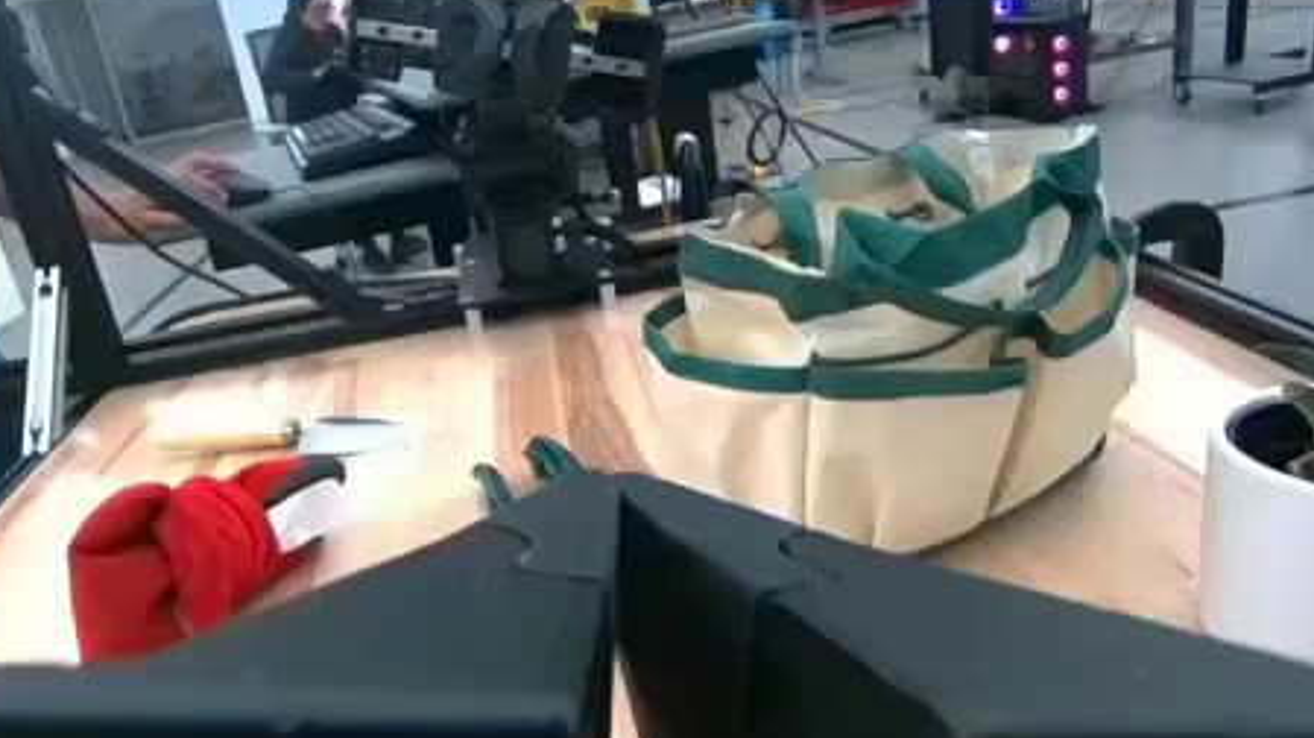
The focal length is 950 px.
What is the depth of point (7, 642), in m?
0.452
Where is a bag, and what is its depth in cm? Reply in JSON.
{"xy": [888, 344], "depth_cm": 31.5}
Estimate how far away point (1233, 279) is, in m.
2.609
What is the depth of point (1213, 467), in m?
0.303
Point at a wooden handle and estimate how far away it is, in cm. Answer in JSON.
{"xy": [212, 443], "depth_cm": 61.8}
